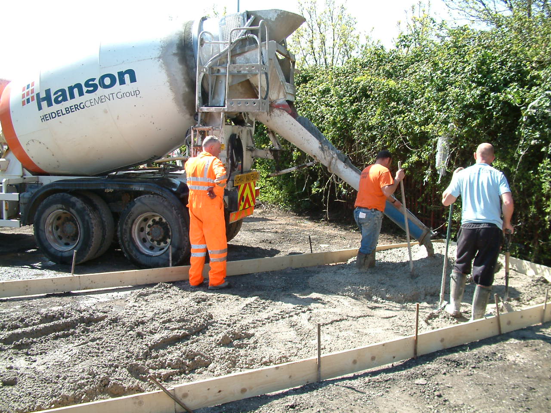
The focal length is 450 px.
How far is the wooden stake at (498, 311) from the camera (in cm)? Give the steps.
Edge pixels: (495, 293), (500, 335)
Real span ≈ 37.7 cm
Apparent span = sqrt((500 - 495)^2 + (335 - 293)^2) = 42 px
Distance = focal length * real span / apparent span = 450 * 37.7 / 42 = 403.9 cm
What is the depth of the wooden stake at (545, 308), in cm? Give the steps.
Edge pixels: (548, 289), (542, 323)
Real span ≈ 33.9 cm
Apparent span = sqrt((548 - 542)^2 + (323 - 289)^2) = 35 px
Distance = focal length * real span / apparent span = 450 * 33.9 / 35 = 435.9 cm
